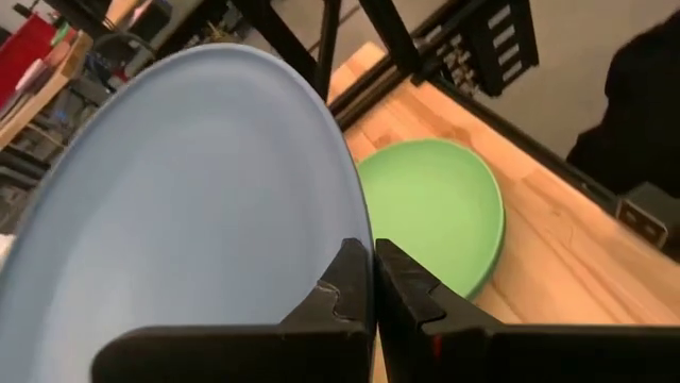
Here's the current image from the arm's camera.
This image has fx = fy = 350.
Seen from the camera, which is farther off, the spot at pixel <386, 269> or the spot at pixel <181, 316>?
The spot at pixel <181, 316>.

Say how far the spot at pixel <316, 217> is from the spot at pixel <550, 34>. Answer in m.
1.804 metres.

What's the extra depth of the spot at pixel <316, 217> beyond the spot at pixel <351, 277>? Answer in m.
0.056 metres.

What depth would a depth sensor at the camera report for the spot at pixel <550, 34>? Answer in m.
1.504 metres.

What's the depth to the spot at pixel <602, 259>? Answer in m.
0.343 metres.

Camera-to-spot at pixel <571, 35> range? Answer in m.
1.442 metres.

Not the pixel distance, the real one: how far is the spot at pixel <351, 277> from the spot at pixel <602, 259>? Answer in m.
0.375 metres.

